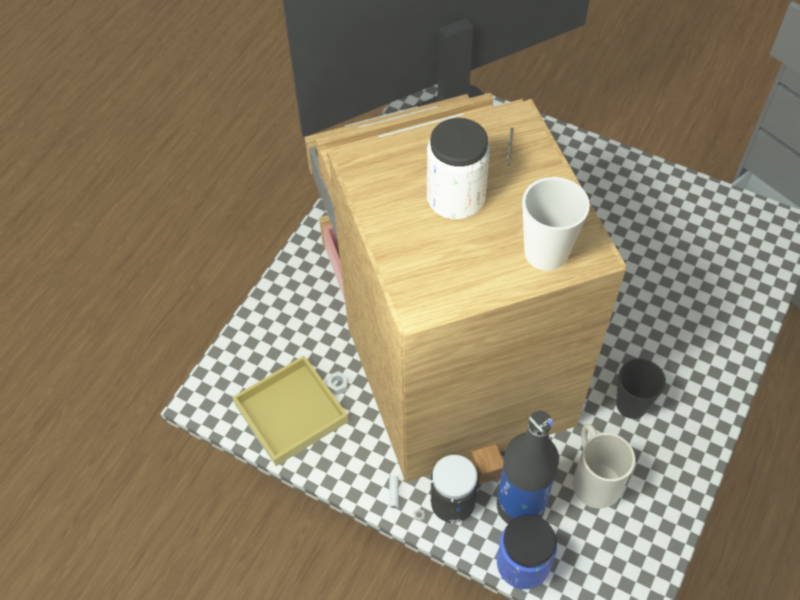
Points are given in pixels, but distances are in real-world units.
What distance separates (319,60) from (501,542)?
0.828 m

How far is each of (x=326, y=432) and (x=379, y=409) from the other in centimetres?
9.4

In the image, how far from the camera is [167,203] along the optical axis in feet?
9.724

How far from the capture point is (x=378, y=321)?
4.422 feet

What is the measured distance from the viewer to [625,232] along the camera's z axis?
1.835 m

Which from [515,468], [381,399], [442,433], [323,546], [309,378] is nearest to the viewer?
[515,468]

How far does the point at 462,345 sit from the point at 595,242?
214 millimetres

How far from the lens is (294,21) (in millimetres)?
1562

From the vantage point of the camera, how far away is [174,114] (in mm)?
3157

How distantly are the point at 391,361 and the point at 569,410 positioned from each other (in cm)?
36.7

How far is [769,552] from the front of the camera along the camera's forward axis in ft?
7.767

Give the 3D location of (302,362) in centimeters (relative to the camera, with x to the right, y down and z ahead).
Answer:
(-16.4, 10.5, 167.7)

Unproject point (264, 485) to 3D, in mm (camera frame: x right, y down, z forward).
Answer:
(-337, 462, 2477)

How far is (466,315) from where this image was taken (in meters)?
1.211

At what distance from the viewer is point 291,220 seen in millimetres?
2923

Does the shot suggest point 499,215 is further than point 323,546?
No
